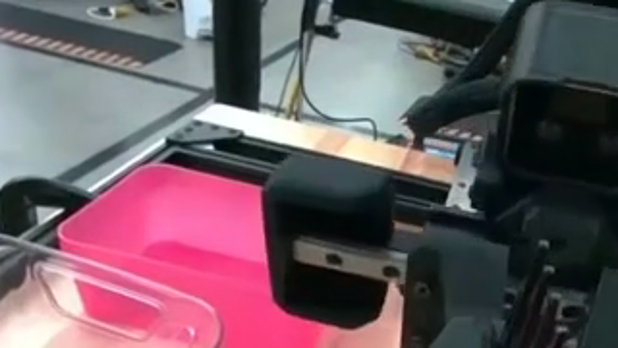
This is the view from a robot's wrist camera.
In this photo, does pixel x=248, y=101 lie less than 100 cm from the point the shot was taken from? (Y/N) N
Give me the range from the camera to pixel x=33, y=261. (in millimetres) 502 mm
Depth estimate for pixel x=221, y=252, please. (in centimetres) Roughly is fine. 54 cm
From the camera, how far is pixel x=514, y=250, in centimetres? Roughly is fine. 19 cm
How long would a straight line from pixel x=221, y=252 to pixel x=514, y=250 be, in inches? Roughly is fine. 15 in
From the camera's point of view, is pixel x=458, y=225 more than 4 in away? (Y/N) Y
